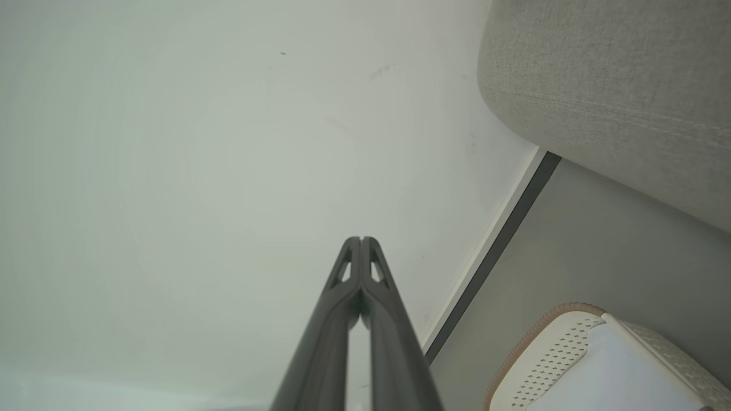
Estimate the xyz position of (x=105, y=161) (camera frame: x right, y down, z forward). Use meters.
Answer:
(-0.493, -0.126, 0.508)

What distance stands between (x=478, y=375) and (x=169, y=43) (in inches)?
37.50

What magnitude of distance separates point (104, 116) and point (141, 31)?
165 mm

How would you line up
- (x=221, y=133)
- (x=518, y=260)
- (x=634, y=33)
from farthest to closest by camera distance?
(x=518, y=260), (x=221, y=133), (x=634, y=33)

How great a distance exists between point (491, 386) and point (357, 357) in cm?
41.4

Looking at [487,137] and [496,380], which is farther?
[487,137]

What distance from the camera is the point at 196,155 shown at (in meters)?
0.523

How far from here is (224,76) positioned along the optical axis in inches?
18.34

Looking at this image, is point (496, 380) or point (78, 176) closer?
point (496, 380)

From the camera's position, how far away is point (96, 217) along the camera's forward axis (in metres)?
0.558

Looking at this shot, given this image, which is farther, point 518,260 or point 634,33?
point 518,260

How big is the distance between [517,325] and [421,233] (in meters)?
0.302

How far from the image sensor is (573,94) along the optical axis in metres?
0.214

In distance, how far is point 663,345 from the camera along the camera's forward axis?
0.288m

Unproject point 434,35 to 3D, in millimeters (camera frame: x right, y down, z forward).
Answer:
(121, -329, 464)

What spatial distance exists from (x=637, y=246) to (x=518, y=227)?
259mm

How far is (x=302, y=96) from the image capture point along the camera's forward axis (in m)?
0.492

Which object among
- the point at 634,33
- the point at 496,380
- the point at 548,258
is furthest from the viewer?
the point at 548,258

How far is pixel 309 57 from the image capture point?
1.522 feet

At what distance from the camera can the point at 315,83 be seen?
0.484m

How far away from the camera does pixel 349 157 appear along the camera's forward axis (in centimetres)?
55.2

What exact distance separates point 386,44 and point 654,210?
1.670 feet

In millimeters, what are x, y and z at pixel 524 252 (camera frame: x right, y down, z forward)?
(380, 57, 647)
